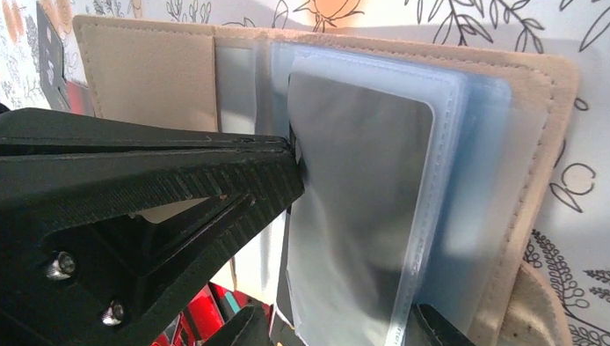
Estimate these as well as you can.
foreground pick, pixel (139, 47) vs pixel (552, 185) ... Pixel (552, 185)
pixel (3, 155) distance from viewpoint ... 10.0 cm
pixel (571, 10) range from camera ... 6.4 cm
nearer the camera, pixel (146, 331) or pixel (593, 86) ... Pixel (593, 86)
pixel (113, 85) camera distance ... 13.7 cm
